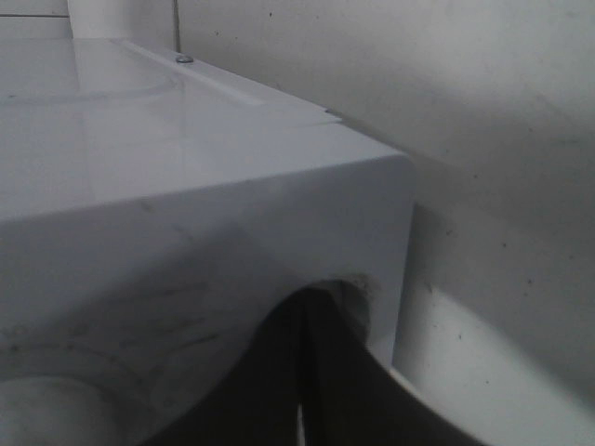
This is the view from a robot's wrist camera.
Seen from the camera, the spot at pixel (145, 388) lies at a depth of 9 cm.
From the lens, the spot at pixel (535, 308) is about 11 cm away.
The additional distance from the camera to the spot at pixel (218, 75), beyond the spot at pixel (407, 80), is 6 cm.
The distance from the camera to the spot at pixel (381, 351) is 13 cm.
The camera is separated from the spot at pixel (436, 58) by 12 cm.
